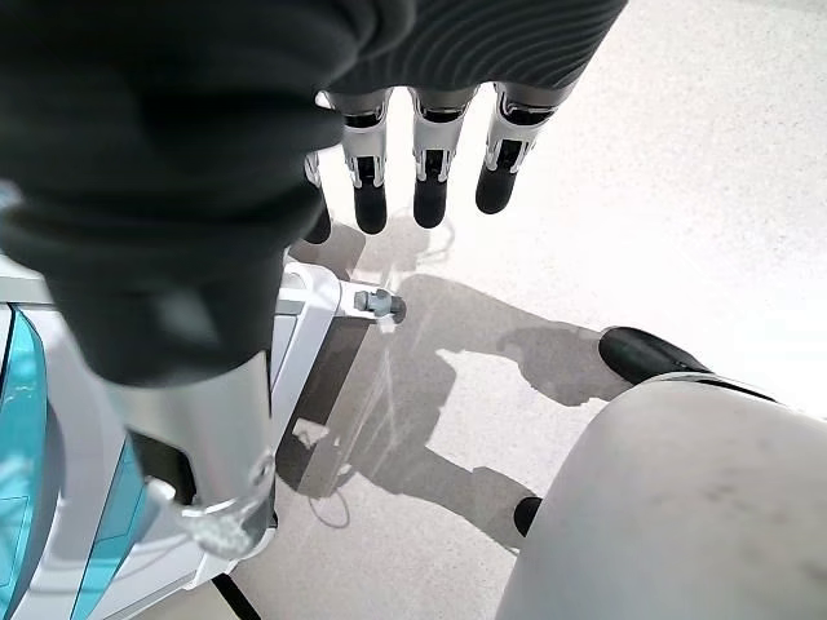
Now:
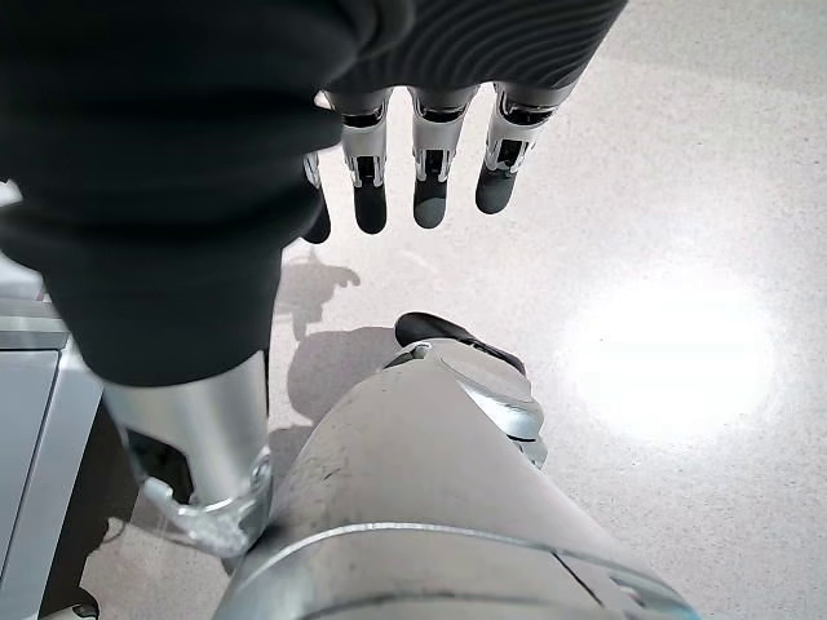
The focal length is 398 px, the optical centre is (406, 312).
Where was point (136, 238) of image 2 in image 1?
on the gripper
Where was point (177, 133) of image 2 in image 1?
on the gripper
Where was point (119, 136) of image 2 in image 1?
on the gripper
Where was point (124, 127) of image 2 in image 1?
on the gripper
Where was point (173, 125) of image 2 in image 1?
on the gripper
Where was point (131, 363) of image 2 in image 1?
on the gripper
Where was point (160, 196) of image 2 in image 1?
on the gripper
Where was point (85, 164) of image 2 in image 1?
on the gripper
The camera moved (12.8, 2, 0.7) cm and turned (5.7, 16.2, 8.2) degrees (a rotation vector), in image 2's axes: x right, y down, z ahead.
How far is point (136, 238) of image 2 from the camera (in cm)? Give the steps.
Same point in image 1: it moves with the camera, so can't triangulate
Depth by eye ~ 4.5 cm
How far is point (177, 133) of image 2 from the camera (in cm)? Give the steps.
Same point in image 1: it moves with the camera, so can't triangulate
Depth by eye ~ 4.1 cm
